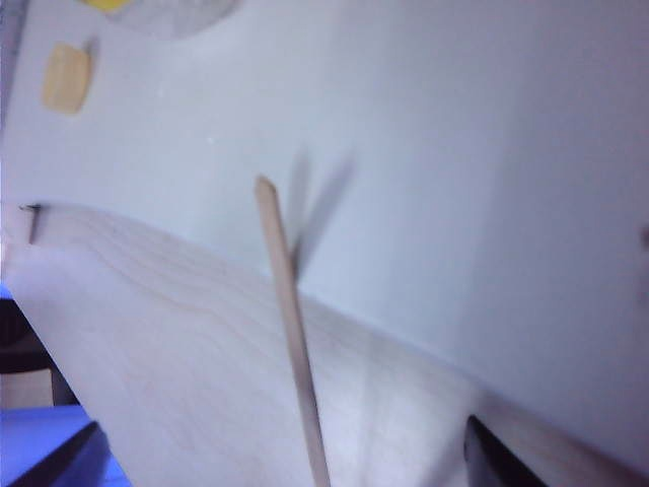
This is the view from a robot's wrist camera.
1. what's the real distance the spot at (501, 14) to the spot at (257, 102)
0.064 meters
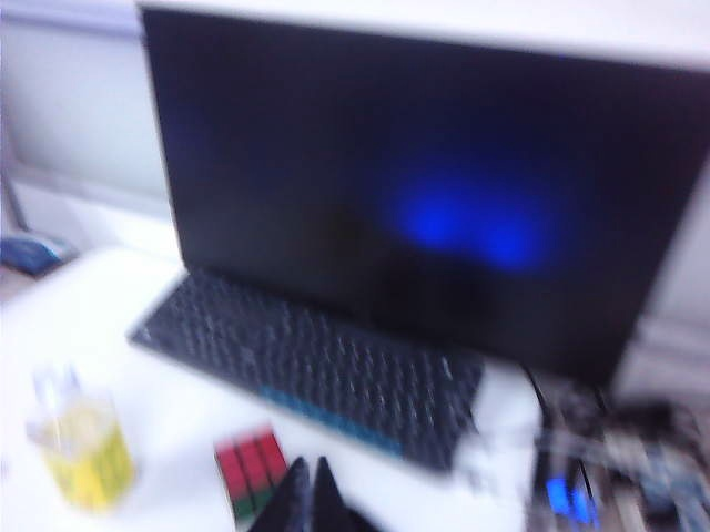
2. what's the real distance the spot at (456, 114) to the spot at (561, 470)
0.396 meters
